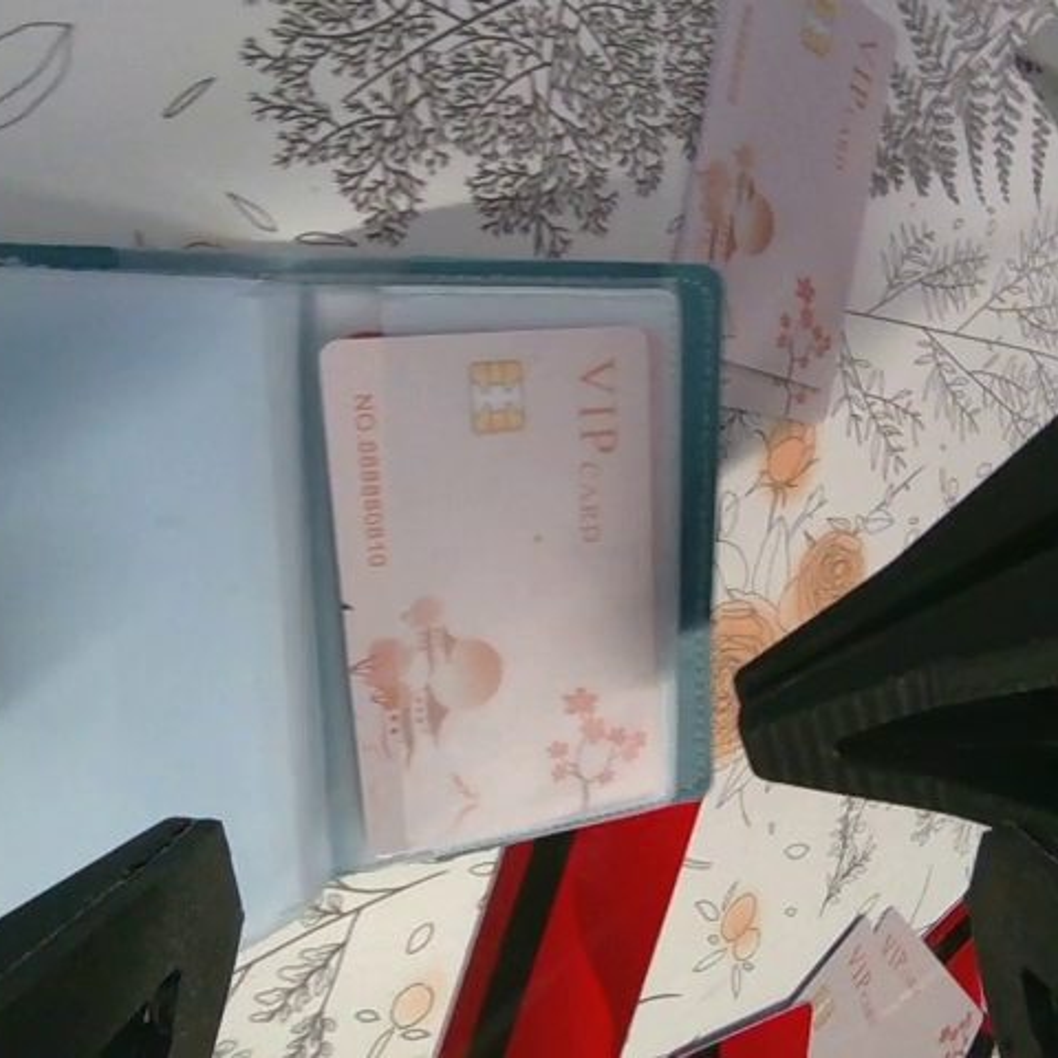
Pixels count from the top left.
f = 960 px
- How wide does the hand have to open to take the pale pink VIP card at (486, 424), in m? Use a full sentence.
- The real width of the pale pink VIP card at (486, 424) is roughly 0.055 m.
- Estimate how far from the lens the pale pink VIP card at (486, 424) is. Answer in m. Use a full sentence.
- The z-distance from the camera to the pale pink VIP card at (486, 424) is 0.153 m.
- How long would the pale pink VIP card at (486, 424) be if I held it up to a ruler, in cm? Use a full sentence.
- Measured along its longest side, the pale pink VIP card at (486, 424) is about 8.6 cm.
